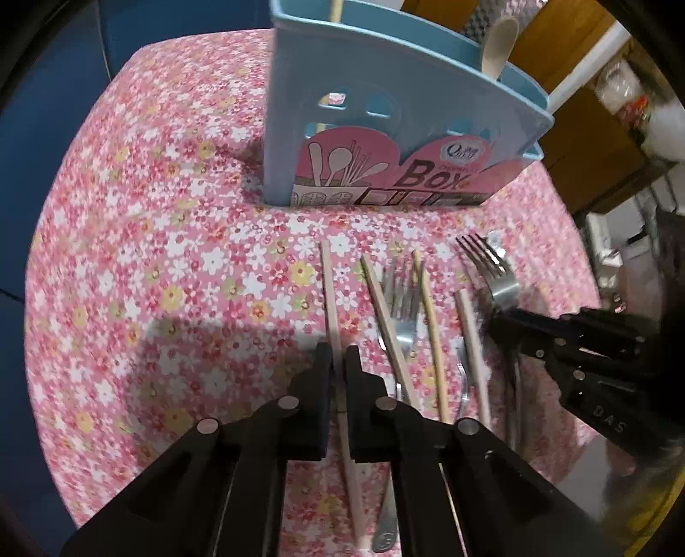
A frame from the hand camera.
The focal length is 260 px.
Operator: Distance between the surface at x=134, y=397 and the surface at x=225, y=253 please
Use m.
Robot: 0.092
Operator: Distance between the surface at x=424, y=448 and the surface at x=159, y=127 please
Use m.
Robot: 0.247
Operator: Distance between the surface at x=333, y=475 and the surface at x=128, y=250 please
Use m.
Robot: 0.165
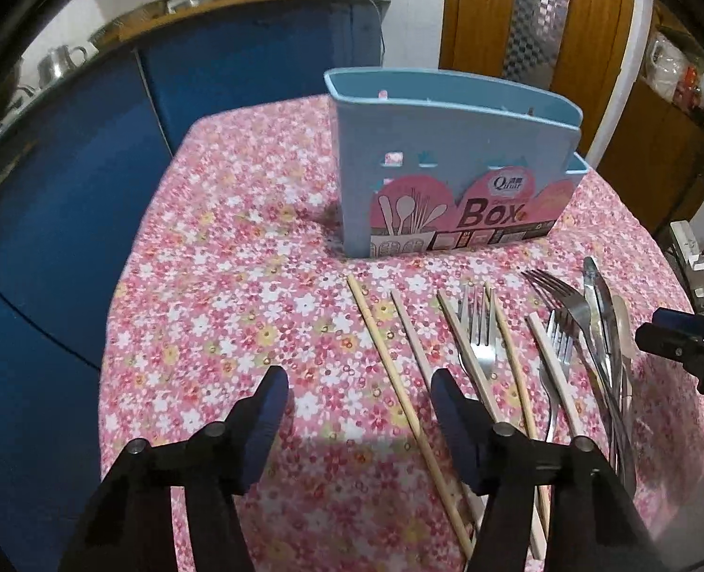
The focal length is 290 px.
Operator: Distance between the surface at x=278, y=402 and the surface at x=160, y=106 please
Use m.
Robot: 0.528
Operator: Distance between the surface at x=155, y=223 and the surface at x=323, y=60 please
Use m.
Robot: 0.846
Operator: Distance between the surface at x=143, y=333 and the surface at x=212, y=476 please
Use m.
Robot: 0.157
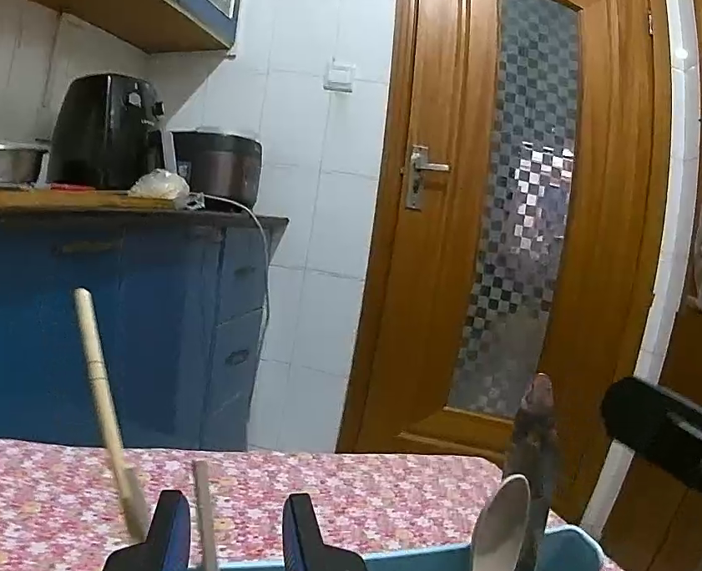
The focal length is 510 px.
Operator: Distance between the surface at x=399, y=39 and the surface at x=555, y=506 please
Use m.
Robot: 1.502
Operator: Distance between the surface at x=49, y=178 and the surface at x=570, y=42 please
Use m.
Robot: 1.483
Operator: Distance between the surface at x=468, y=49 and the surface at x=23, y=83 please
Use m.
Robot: 1.202
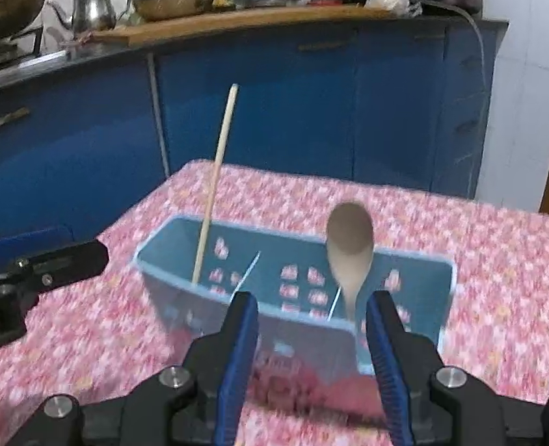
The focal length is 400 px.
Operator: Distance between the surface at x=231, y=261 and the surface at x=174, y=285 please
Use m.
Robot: 0.069
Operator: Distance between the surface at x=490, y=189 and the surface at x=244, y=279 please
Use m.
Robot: 1.522
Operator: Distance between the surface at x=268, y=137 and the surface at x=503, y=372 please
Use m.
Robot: 0.643
